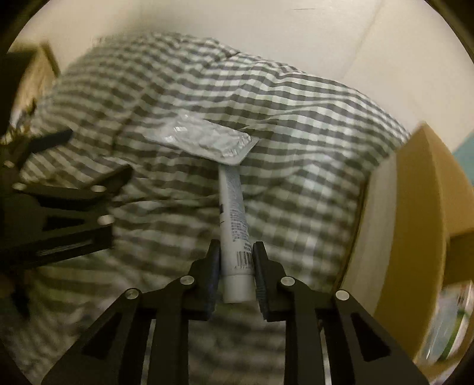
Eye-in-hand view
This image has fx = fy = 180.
Input: Where in the image do you see a grey checked blanket, and how far from the camera (in millimeters)?
Output: 296,124, 177mm
